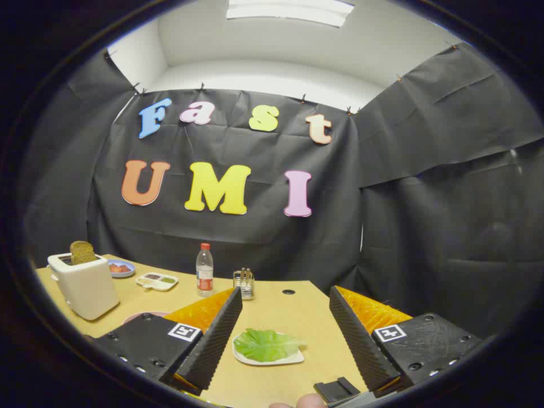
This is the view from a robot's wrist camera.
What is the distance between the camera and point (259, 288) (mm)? 692
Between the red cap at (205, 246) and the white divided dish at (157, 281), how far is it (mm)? 301
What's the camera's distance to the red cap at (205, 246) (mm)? 621
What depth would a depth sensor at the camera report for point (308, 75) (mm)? 1315
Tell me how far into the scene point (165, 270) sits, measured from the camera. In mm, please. 765
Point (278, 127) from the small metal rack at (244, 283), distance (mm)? 1074
